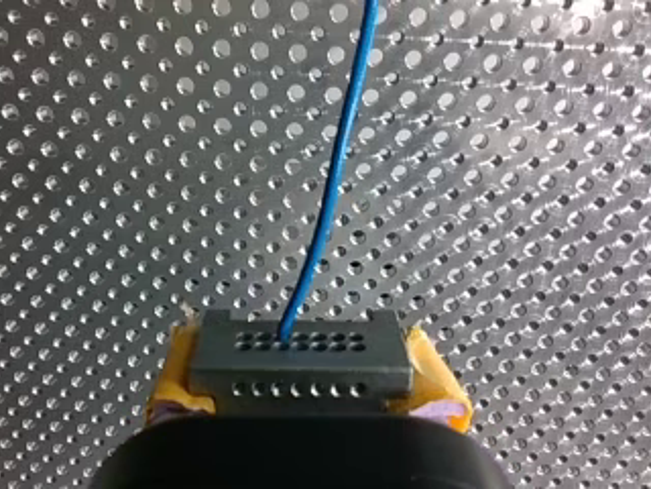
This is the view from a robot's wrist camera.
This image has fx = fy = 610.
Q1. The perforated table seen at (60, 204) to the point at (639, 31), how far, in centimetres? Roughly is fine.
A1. It comes to 33 cm.

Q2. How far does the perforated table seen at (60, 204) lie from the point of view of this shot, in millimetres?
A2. Estimated at 359 mm.

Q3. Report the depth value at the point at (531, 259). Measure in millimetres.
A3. 365 mm from the camera.

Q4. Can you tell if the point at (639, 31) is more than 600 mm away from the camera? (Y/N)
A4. N

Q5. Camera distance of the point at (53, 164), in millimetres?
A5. It's 349 mm away.

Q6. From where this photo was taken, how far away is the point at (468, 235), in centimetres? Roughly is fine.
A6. I'd say 36 cm.

